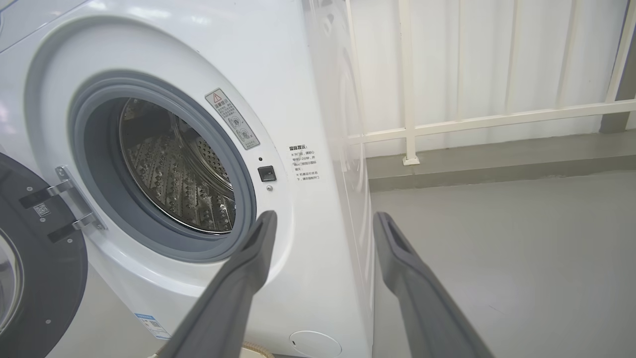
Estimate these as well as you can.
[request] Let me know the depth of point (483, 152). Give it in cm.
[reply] ~106.3cm
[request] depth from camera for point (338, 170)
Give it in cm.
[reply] ~29.8cm
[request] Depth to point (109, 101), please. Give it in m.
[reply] ~0.338m
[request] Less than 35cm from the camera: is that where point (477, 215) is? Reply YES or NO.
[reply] NO
